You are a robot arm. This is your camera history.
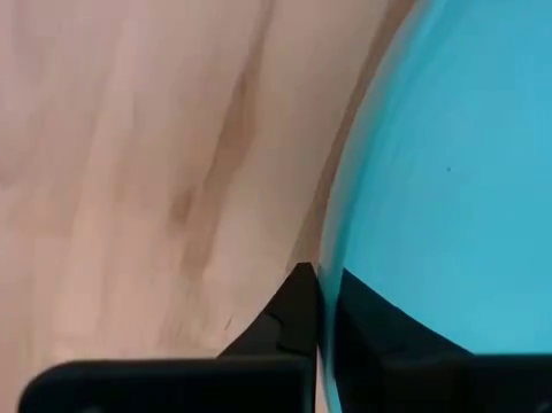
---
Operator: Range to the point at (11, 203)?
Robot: 6.0in
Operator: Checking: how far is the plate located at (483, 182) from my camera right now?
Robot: 5.1in
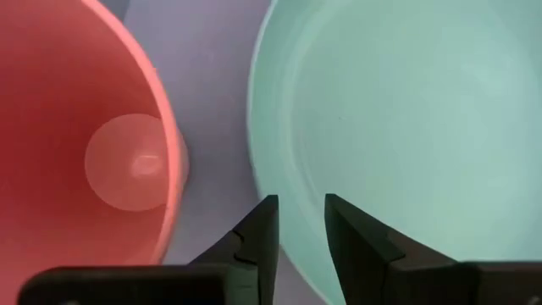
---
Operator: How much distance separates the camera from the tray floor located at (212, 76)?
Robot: 6.3in
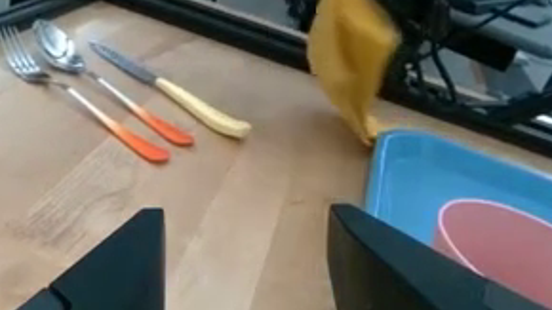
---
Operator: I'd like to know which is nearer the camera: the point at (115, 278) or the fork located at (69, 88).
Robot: The point at (115, 278)
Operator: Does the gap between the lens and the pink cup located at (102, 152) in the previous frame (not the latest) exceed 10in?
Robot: No
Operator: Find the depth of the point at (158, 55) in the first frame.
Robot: 5.7in
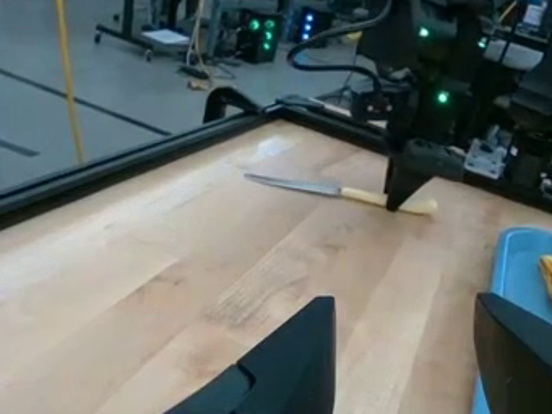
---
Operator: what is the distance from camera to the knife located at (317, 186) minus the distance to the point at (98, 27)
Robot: -148.2in
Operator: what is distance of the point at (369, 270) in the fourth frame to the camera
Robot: 17.8in
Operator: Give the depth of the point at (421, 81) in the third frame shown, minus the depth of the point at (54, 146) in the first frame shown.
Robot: 24.9in
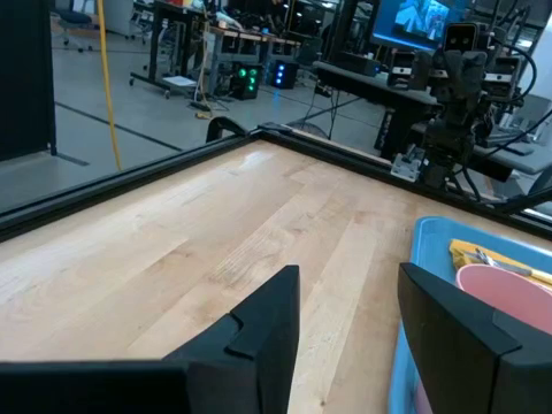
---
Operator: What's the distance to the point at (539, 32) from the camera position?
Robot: 154.1in
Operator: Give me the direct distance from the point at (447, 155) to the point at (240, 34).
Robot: 137.6in
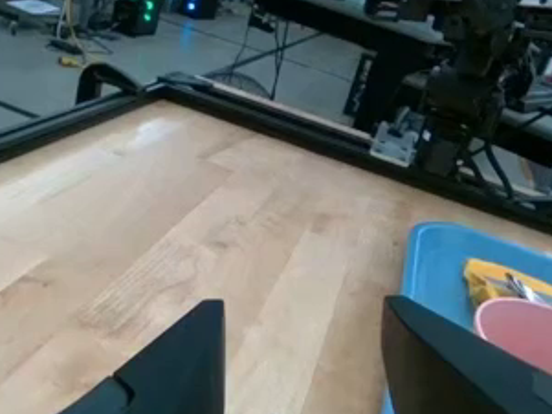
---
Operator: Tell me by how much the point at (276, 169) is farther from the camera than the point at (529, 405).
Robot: 23.5in
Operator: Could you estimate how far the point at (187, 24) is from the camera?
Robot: 184.5in
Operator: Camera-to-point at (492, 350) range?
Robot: 3.2in
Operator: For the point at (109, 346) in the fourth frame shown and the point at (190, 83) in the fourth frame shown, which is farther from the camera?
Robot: The point at (190, 83) in the fourth frame shown
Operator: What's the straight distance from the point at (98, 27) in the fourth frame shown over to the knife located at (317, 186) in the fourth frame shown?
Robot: 167.1in
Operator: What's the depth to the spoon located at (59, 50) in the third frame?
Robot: 21.2in
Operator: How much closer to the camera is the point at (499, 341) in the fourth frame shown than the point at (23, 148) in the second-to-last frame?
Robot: 88.3in
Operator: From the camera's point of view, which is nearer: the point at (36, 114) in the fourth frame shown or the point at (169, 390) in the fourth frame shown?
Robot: The point at (169, 390) in the fourth frame shown
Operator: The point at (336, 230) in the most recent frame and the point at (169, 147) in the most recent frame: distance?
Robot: 7.9in
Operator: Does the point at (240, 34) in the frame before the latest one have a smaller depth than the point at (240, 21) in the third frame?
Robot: No
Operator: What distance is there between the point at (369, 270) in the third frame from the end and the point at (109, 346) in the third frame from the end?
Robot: 8.7in
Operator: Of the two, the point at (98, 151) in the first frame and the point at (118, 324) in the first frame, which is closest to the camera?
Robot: The point at (98, 151) in the first frame
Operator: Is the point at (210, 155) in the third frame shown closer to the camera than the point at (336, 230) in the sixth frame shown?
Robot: Yes
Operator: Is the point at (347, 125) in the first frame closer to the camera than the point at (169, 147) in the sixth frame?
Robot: Yes
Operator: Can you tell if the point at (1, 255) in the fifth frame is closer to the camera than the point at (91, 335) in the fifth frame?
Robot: No
